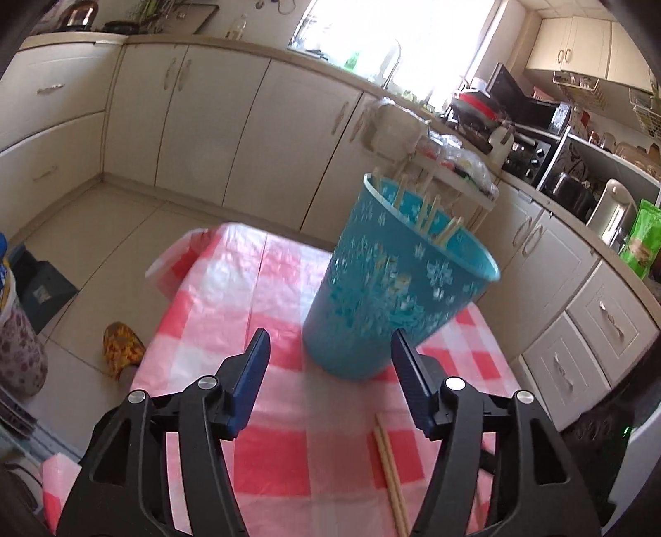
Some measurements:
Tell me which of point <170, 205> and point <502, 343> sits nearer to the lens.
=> point <502, 343>
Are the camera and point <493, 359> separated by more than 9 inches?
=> yes
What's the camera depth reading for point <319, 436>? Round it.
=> about 7 inches
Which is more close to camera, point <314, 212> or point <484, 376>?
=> point <484, 376>
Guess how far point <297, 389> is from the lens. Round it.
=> about 8 inches
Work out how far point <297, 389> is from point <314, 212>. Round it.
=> about 38 inches
